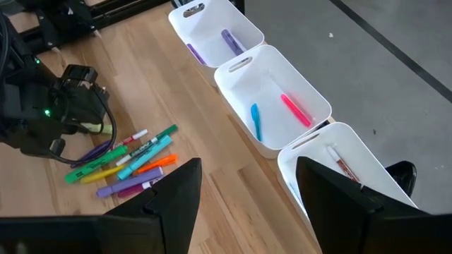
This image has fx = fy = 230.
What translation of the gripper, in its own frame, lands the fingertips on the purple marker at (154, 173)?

151 mm left, 173 mm down, 268 mm forward

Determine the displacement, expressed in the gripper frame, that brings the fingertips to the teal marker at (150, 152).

165 mm left, 144 mm down, 298 mm forward

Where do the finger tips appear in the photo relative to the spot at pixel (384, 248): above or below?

Above

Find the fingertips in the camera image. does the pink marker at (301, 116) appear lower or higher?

Higher

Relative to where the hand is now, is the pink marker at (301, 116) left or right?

Right

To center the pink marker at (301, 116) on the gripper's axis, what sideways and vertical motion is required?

134 mm right, 86 mm down

